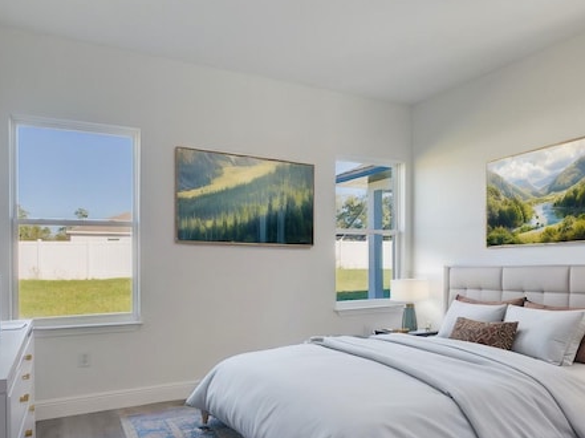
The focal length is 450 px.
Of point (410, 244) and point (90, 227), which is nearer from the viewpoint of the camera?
point (90, 227)

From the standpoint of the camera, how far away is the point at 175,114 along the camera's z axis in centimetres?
390

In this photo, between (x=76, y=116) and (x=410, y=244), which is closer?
(x=76, y=116)

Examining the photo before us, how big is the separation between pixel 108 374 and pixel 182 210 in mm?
1448

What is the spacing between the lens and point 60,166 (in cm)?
356

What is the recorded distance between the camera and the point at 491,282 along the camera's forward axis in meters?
3.95

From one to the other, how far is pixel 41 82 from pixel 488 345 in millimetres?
3773

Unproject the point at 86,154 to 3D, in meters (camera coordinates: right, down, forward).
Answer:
(-1.66, -0.52, 3.64)

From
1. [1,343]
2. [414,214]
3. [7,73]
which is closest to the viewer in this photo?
[1,343]

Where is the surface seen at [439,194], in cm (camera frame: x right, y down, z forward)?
(155, -25, 475)

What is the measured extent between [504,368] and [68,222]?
3.22m

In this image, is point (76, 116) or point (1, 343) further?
point (76, 116)

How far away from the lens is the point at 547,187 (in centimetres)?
369

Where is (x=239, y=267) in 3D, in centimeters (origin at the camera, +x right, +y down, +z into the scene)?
(-49, 45, 409)

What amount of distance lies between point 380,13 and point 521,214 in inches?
80.9

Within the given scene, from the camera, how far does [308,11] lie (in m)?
3.17

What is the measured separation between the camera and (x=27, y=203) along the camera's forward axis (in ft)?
11.3

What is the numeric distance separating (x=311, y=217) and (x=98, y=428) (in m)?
2.57

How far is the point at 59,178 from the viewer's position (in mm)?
3542

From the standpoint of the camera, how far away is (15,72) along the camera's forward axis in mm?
3350

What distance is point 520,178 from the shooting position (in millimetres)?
3912

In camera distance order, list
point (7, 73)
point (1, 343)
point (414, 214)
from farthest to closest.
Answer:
1. point (414, 214)
2. point (7, 73)
3. point (1, 343)

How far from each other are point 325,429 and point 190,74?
126 inches
